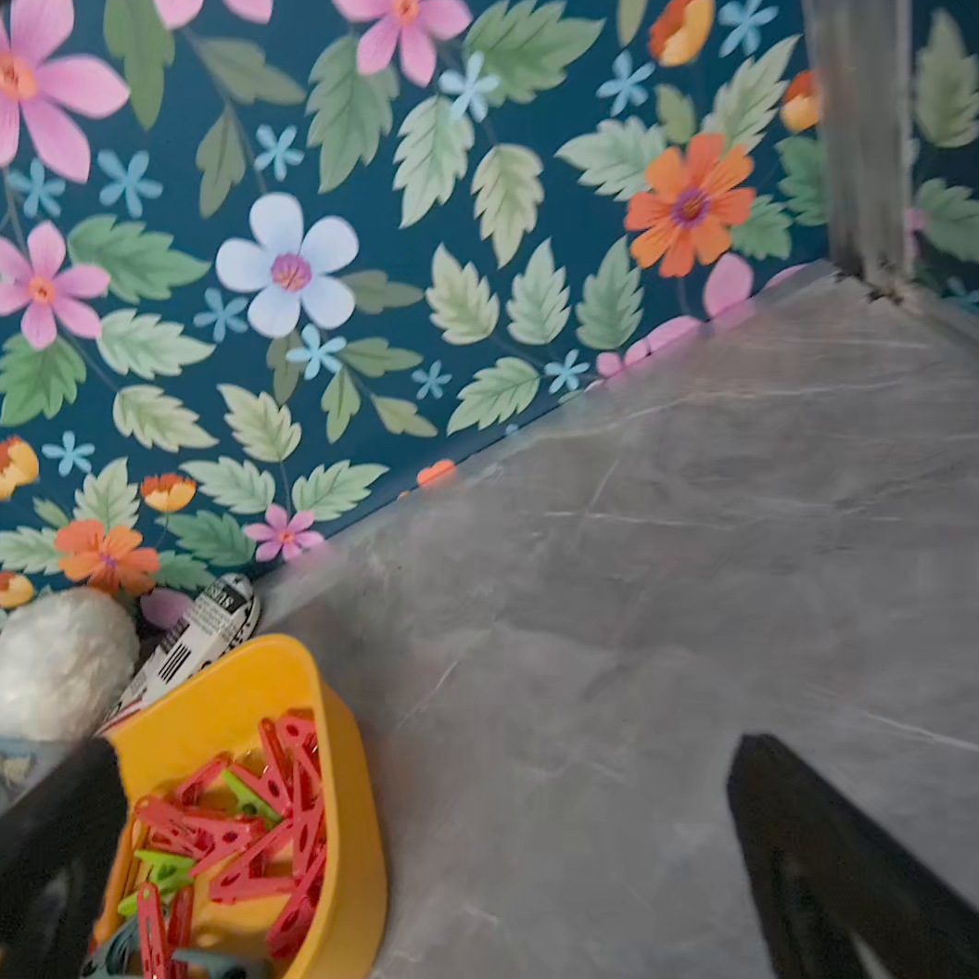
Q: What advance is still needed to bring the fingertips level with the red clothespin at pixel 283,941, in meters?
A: 0.099 meters ahead.
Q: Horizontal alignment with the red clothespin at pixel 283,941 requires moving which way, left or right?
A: left
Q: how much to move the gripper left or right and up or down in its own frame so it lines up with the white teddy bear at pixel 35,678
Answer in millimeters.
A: It's 249 millimeters left and 239 millimeters down in the gripper's frame.
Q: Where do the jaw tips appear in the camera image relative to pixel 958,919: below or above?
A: In the camera image, the jaw tips are above pixel 958,919.
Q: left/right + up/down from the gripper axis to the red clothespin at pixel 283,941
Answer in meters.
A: To line the gripper up with the red clothespin at pixel 283,941 in its own frame, it should move 0.063 meters left and 0.257 meters down.
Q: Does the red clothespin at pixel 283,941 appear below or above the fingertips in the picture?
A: In the picture, the red clothespin at pixel 283,941 is below the fingertips.
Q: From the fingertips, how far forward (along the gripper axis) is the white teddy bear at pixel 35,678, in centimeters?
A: About 22.9 centimeters along the axis.
